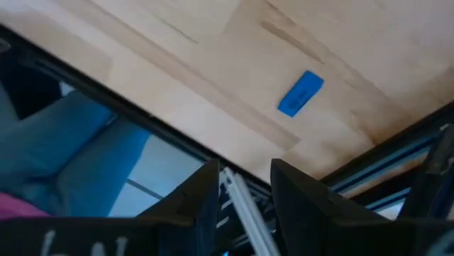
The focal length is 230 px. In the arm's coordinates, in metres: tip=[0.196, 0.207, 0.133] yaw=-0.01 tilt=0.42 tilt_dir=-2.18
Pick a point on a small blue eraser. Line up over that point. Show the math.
Small blue eraser: pixel (308, 85)
Where the gripper would land: (274, 51)
Offset right in the picture ≈ 0.037 m
Offset up in the picture ≈ -0.031 m
Picture right, in the arm's axes = (cos(yaw), sin(yaw)) = (cos(-0.01), sin(-0.01)) = (1.000, -0.010)
Picture up, in the arm's axes = (-sin(yaw), cos(yaw)) = (0.010, 1.000)
Move = offset right × picture right + offset up × picture up = 0.037 × (1.000, -0.010) + (-0.031) × (0.010, 1.000) = (0.037, -0.031) m
Target = tip + move = (0.196, 0.207) + (0.037, -0.031) = (0.233, 0.176) m
Distance to move = √(0.037² + (-0.031)²) = 0.048 m
Already lined up (within 0.02 m)? 0.048 ≥ 0.02, so no
